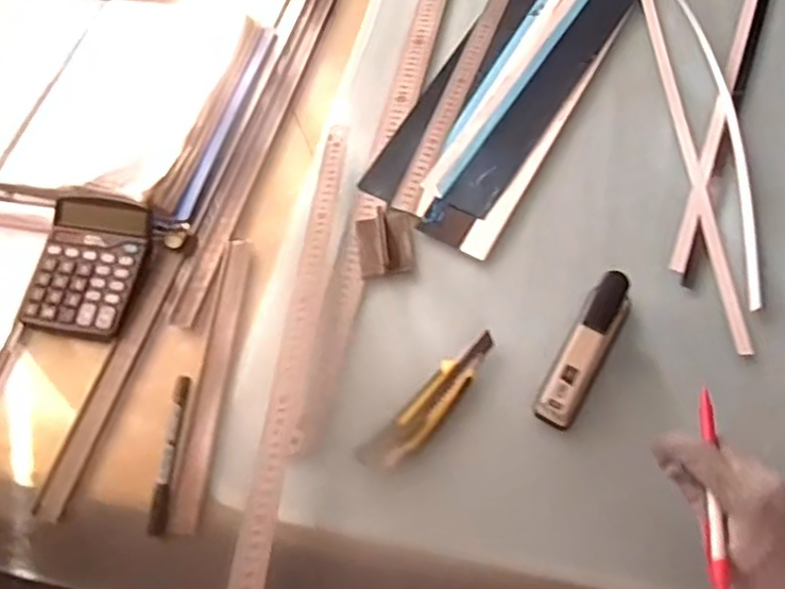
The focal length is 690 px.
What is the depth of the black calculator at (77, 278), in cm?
73.5
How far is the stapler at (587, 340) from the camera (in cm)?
64.6
